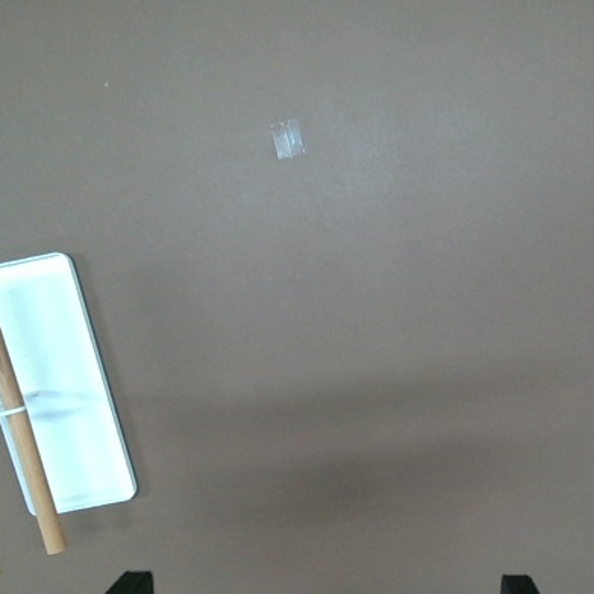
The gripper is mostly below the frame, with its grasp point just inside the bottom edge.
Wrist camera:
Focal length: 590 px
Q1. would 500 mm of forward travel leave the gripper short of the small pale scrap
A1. No

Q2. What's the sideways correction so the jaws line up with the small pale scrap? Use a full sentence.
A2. Measured left/right from the fingertips, the small pale scrap sits 60 mm left.

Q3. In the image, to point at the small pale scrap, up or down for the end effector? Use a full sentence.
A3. Pointing the TCP at the small pale scrap means moving it in the image up.

